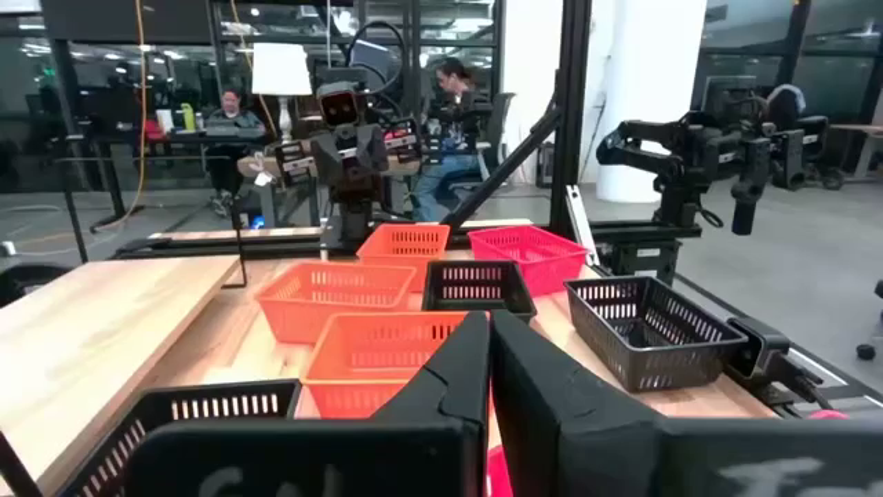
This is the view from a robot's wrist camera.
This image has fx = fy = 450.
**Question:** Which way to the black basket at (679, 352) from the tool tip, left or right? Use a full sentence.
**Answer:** To grasp the black basket at (679, 352), the jaws have to slide right.

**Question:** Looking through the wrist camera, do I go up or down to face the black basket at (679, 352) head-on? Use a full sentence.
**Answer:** To point straight at the black basket at (679, 352), the robot's hand shifts in its camera picture down.

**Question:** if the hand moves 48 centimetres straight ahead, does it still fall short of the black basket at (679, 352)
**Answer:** No.

